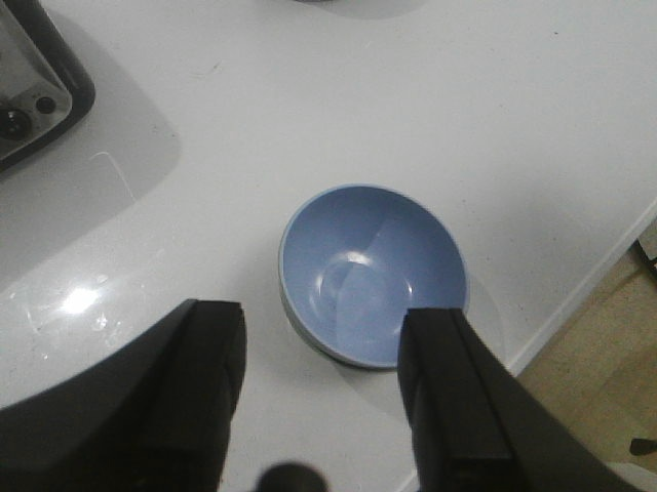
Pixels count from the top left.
depth of the surface at column 72, row 83 relative to the surface at column 454, row 331, how much more
[inches] Roughly is fine. Just the number.

13

How far is the surface at column 117, row 326 from me, looking through this camera, in inches? Roughly is fine. Just the number.

15

nearer the camera? the surface at column 529, row 316 or the surface at column 454, row 453

surface at column 454, row 453

In terms of depth, which comes first from the camera: the surface at column 387, row 131 or the surface at column 398, row 299?

surface at column 398, row 299

What distance is there between the surface at column 454, row 331 and the surface at column 117, row 326, in inches? Roughly is fine. Just the number.

14

